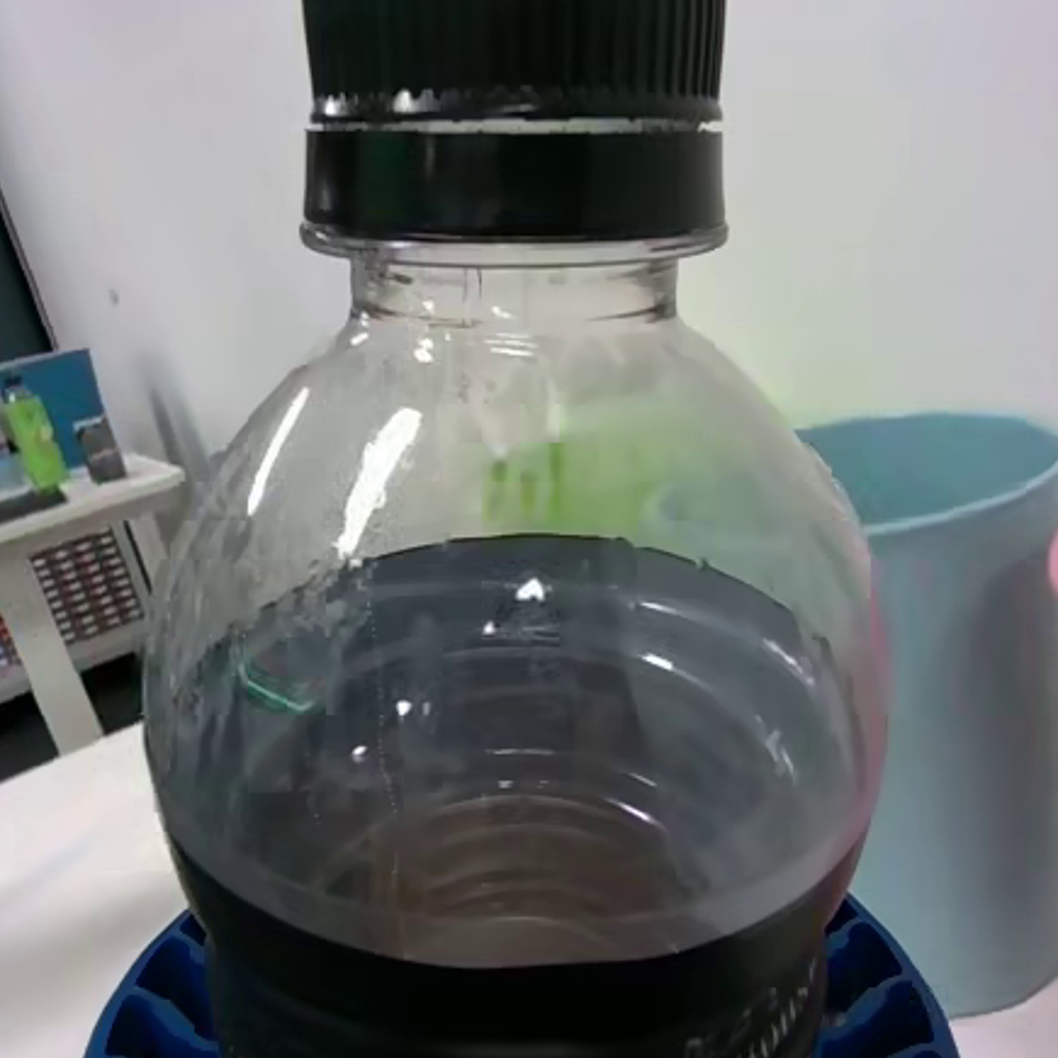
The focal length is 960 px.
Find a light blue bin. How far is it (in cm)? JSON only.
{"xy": [971, 837], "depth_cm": 35.9}
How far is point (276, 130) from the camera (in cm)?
110.7
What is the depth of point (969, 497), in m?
0.430
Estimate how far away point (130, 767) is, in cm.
80.6
